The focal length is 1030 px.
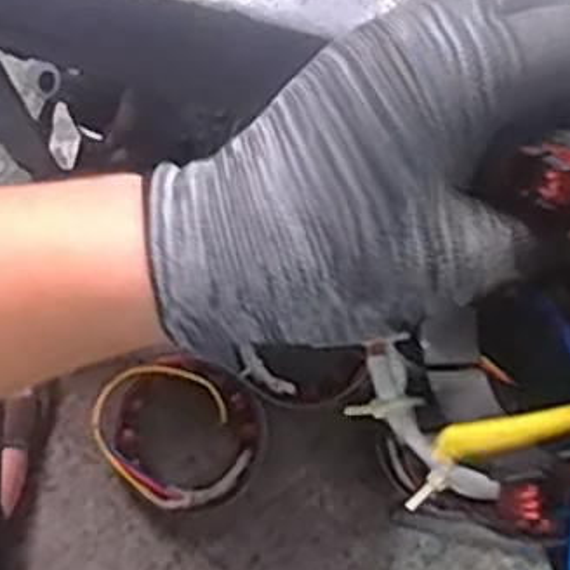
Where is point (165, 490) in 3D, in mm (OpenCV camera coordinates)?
(-91, 154, 792)

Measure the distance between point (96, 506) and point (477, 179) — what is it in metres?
0.61

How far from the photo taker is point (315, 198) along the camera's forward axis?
0.29m

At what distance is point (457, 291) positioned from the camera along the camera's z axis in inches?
11.47

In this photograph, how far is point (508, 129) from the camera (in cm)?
29.2

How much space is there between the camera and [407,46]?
282 mm

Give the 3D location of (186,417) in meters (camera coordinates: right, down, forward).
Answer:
(-0.078, 0.104, 0.823)

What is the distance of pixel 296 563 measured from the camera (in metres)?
0.83

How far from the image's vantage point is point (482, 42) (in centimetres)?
28.0

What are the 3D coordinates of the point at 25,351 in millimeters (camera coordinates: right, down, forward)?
(-81, 21, 320)

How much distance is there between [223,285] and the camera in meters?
0.29

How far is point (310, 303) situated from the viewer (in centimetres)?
29.3

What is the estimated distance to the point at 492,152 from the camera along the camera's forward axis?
0.30 meters

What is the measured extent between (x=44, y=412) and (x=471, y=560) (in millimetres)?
357
